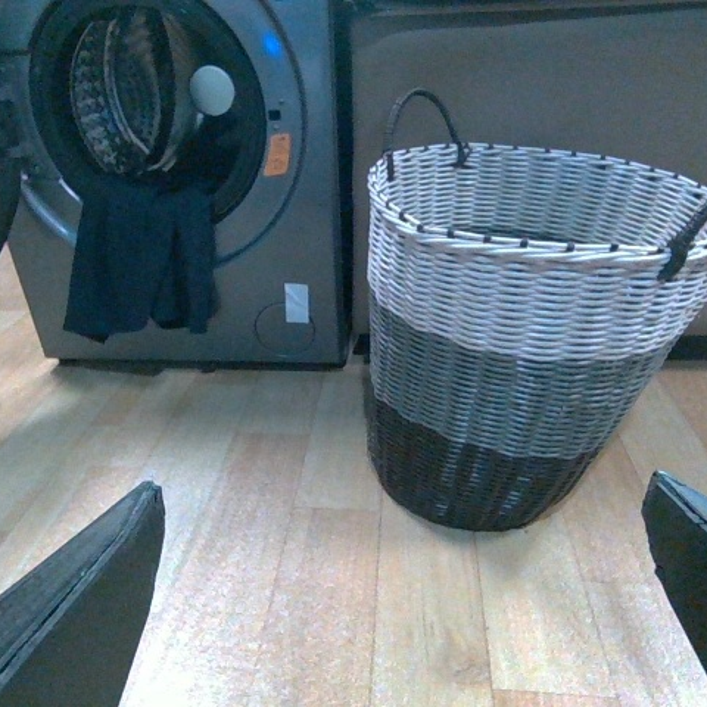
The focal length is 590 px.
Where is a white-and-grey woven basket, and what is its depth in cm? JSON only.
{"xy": [532, 326], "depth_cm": 61.3}
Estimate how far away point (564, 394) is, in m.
0.659
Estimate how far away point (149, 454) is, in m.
0.980
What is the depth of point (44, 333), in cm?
113.2
